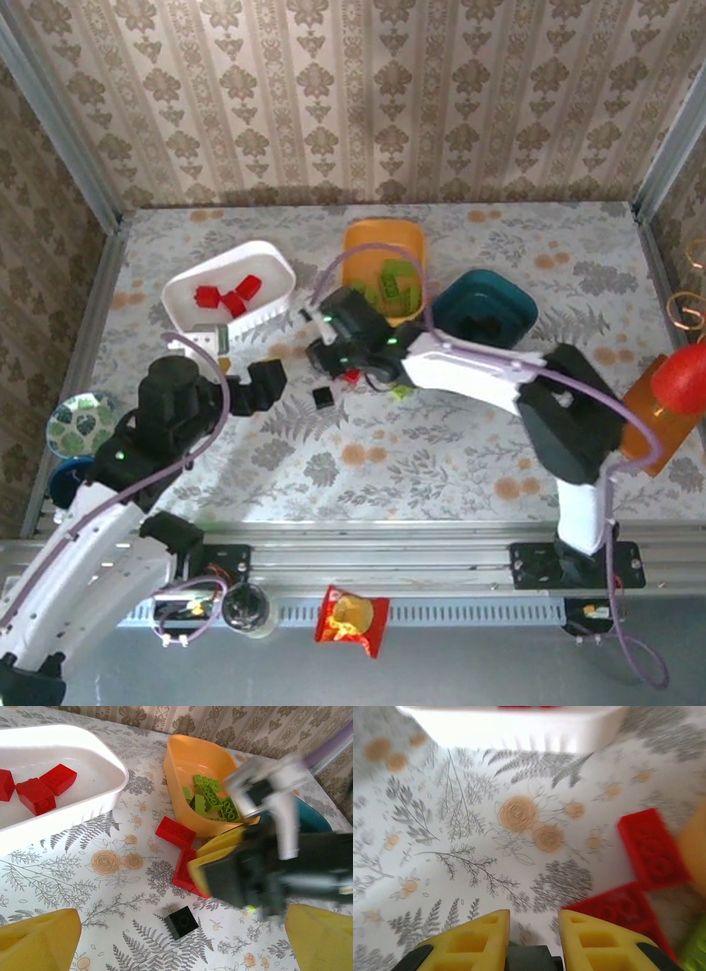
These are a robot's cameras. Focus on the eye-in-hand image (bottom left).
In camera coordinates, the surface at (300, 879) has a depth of 0.166 m.
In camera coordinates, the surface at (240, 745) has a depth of 0.688 m.
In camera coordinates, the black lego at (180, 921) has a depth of 0.283 m.
